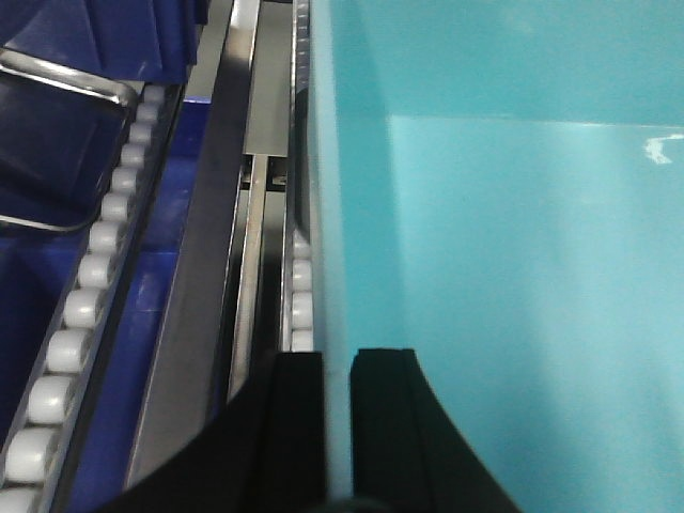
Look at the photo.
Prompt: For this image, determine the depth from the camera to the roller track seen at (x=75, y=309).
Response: 40.1 centimetres

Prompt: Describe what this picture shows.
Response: A black gripper is at the rim of a large teal bin, with metal rails, rows of white rollers and dark blue bins to the left.

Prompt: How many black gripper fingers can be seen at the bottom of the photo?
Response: Two fingers

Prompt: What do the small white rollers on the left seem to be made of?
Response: They seem to be made of plastic.

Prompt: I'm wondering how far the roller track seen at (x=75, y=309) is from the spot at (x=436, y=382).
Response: 30.3 centimetres

